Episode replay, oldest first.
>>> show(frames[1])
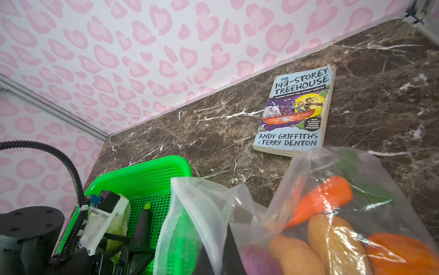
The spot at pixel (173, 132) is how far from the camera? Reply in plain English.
It's 54.1 centimeters away.
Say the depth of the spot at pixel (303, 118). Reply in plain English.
Around 31.0 centimeters.
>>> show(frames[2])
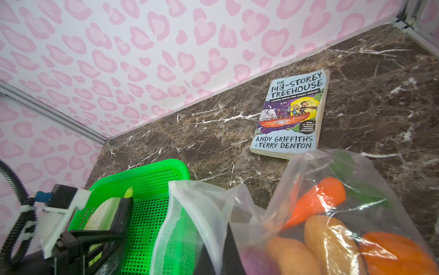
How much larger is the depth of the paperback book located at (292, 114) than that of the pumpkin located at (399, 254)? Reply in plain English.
Just about 18.4 centimeters.
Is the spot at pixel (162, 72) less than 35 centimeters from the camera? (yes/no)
no
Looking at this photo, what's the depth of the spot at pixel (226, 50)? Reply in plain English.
Maybe 45.8 centimeters.
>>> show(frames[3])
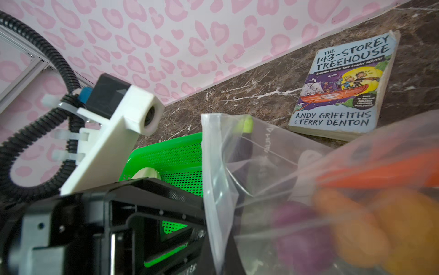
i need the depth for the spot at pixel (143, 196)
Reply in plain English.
Maybe 10.5 centimeters.
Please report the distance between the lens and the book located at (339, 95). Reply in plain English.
I'd say 28.3 centimeters.
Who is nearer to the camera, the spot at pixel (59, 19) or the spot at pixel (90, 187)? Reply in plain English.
Pretty sure it's the spot at pixel (90, 187).
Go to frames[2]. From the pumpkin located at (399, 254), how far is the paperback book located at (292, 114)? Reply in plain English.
About 24.0 centimeters apart.
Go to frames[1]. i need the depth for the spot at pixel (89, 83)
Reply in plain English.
It's 57.3 centimeters away.
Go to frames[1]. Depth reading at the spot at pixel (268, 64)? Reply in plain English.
The depth is 48.3 centimeters.
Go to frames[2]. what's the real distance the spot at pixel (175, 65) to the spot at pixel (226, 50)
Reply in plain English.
16.9 centimeters or so.
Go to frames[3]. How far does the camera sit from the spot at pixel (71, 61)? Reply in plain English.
62.8 centimeters from the camera.
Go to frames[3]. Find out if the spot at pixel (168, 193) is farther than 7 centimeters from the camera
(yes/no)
yes
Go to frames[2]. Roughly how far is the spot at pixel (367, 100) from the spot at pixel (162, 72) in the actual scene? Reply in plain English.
I get 54.6 centimeters.
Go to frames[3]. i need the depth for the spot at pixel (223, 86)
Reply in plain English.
I'd say 54.2 centimeters.
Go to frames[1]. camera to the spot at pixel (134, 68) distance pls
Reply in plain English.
It's 51.9 centimeters away.
